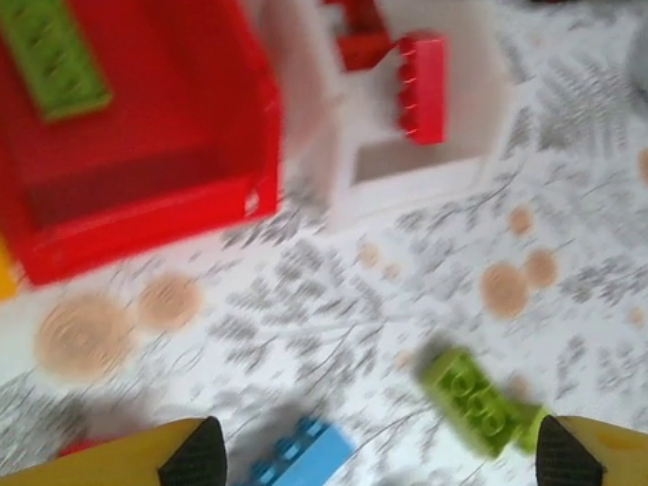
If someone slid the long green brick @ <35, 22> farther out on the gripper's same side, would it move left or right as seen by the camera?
Left.
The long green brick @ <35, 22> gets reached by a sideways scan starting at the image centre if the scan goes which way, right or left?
Left.
